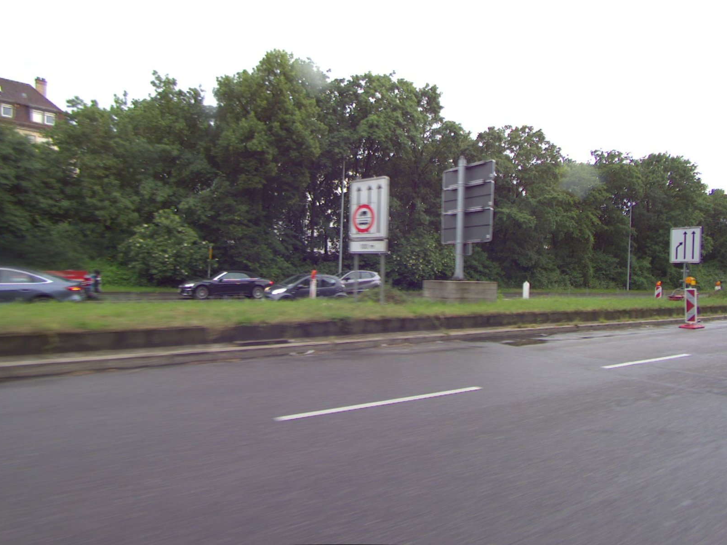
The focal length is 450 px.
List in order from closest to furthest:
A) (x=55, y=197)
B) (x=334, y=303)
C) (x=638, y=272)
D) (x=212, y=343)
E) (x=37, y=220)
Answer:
(x=212, y=343), (x=334, y=303), (x=37, y=220), (x=55, y=197), (x=638, y=272)

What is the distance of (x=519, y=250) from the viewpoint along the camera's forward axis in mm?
42044

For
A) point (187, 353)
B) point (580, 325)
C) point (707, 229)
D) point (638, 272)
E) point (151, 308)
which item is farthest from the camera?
point (707, 229)

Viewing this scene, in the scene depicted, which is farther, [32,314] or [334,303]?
[334,303]

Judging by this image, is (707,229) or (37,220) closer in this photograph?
(37,220)

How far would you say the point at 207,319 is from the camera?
8.68 m

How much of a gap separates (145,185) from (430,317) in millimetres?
23551

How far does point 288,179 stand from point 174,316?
21531mm

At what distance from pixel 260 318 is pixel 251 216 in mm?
21698

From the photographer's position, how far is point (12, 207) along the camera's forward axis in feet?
80.2

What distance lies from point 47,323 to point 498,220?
38.0 metres

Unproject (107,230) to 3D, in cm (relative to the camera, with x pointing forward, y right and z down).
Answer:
(2927, -1709, -269)

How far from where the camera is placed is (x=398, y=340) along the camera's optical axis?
9.88m

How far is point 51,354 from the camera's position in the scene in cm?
689

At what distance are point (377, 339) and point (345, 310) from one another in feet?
4.72

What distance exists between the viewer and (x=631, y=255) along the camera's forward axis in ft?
171

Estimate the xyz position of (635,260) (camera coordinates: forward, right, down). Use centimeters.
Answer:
(5158, 3057, -126)

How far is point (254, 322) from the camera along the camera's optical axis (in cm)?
888

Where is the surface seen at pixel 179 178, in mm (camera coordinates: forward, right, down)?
(31497, -13127, -6460)

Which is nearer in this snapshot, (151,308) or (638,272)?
(151,308)

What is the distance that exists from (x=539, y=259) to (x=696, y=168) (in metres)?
28.6

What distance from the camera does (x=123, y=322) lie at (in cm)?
793

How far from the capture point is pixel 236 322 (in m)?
8.69
